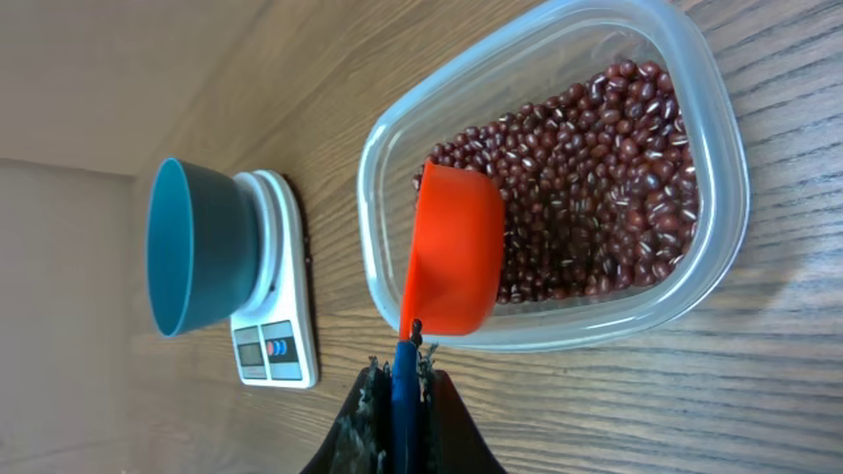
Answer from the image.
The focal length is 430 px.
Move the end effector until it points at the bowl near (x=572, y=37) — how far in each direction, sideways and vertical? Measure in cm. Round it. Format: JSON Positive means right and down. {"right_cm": 6, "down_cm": -7}
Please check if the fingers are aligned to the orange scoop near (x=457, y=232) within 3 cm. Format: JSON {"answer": true}
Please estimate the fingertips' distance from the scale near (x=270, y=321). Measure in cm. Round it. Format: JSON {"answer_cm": 35}
